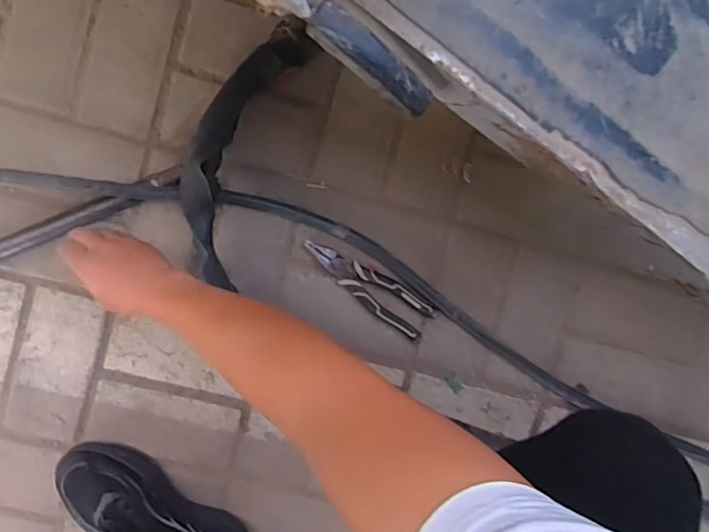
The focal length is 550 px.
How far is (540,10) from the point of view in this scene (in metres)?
0.43

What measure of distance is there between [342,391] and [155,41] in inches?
19.80

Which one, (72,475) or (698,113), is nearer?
(698,113)

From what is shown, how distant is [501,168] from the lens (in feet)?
2.35

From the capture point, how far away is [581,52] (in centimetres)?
44.0

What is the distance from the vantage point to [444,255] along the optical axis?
738 mm

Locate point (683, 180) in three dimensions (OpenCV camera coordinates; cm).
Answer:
(26.6, -6.9, 46.2)

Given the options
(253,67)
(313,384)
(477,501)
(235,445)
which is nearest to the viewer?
(477,501)

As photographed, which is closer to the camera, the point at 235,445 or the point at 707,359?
the point at 235,445

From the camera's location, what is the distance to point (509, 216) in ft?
2.40

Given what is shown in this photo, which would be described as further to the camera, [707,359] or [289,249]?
[707,359]

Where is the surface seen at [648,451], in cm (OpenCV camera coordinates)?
(25.6, 16.2, 49.9)

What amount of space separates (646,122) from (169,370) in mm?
585

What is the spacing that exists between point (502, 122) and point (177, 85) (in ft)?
1.34

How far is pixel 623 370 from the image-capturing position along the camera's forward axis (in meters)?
0.79

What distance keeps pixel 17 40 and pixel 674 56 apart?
685 mm

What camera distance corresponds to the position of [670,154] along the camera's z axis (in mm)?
456

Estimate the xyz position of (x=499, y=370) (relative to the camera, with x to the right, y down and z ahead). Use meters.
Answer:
(0.197, 0.143, 0.771)

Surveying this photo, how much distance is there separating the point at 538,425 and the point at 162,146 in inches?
24.85

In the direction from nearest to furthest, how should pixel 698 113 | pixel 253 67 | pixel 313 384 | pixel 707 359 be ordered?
pixel 313 384 < pixel 698 113 < pixel 253 67 < pixel 707 359

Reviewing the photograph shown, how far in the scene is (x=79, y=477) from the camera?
645mm

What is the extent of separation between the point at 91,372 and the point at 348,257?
0.36 meters

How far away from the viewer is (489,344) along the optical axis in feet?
2.47
